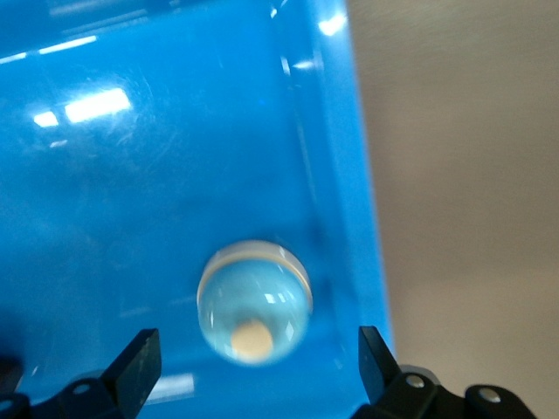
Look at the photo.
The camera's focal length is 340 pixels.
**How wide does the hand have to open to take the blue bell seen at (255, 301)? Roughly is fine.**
Close to 6 centimetres.

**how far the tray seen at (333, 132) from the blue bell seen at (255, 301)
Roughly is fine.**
That's roughly 9 centimetres.

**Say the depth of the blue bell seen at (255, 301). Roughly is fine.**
That's 16 centimetres.

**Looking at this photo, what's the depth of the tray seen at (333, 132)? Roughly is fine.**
The tray seen at (333, 132) sits about 14 centimetres away.

